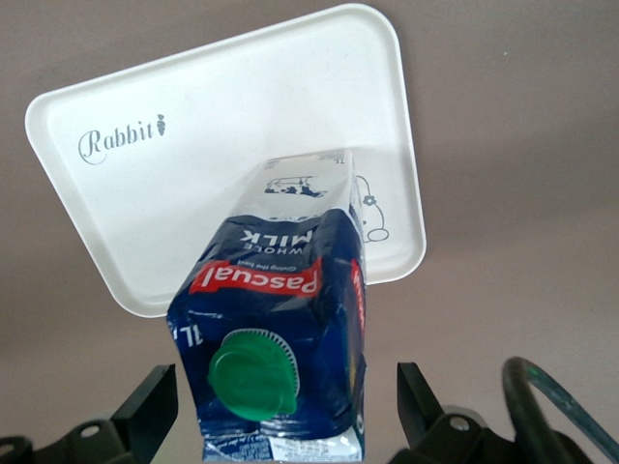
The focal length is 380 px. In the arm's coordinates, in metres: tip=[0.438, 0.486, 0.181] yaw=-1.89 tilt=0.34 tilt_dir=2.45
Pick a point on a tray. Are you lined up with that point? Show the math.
Tray: at (147, 149)
Where the gripper would land: (287, 369)
Offset right in the picture ≈ -0.142 m
Offset up in the picture ≈ 0.059 m
Picture right, in the arm's axes = (cos(yaw), sin(yaw)) = (cos(-1.89), sin(-1.89)) = (-0.314, -0.949)
Picture up, in the arm's axes = (-sin(yaw), cos(yaw)) = (0.949, -0.314)
Move = offset right × picture right + offset up × picture up = -0.142 × (-0.314, -0.949) + 0.059 × (0.949, -0.314) = (0.101, 0.116) m
Goal = tip + move = (0.438, 0.486) + (0.101, 0.116) = (0.539, 0.602) m
Length of the move = √(0.101² + 0.116²) = 0.154 m
Lined up (within 0.02 m)? 0.154 ≥ 0.02, so no
